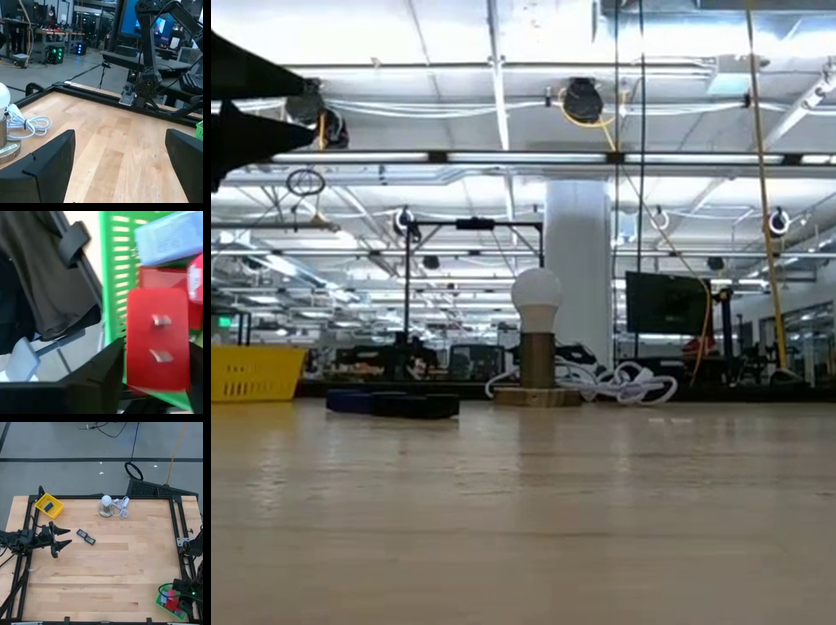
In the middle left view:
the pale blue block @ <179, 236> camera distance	11 centimeters.
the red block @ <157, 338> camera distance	8 centimeters.
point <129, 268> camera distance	14 centimeters.
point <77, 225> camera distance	21 centimeters.
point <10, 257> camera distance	46 centimeters.
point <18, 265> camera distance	47 centimeters.
